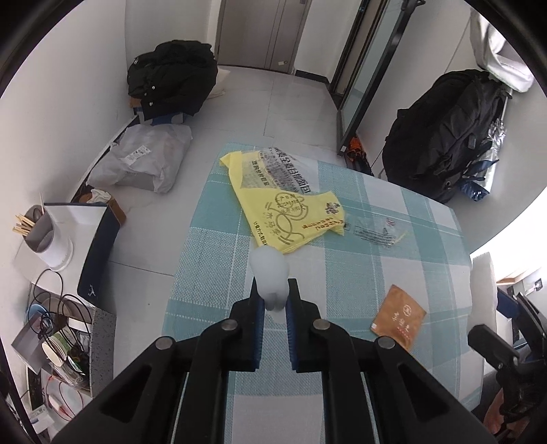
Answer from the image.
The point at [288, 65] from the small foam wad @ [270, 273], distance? 2413 millimetres.
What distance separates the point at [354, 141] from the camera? 1009 millimetres.
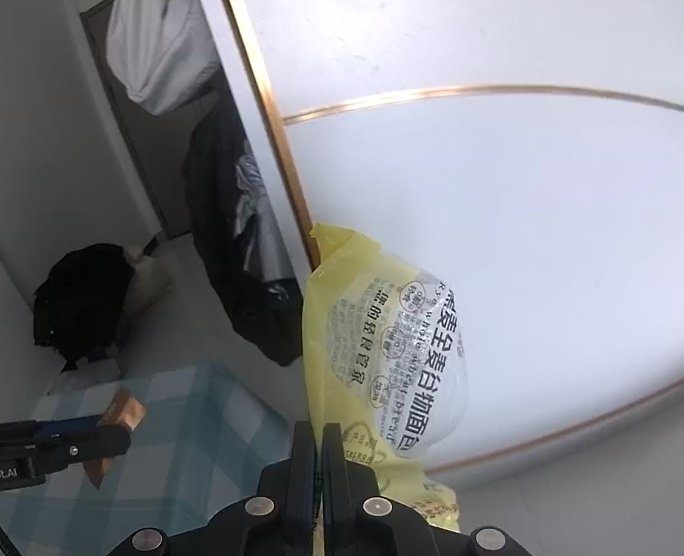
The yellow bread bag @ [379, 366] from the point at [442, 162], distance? 220 millimetres.
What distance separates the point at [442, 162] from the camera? 291 millimetres.
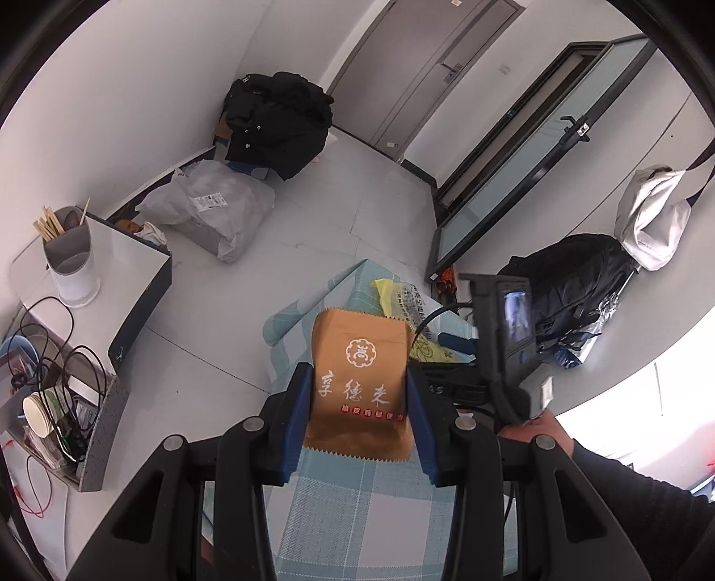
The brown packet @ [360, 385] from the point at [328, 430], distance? 23 millimetres.
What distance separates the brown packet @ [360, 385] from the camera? 106 millimetres.
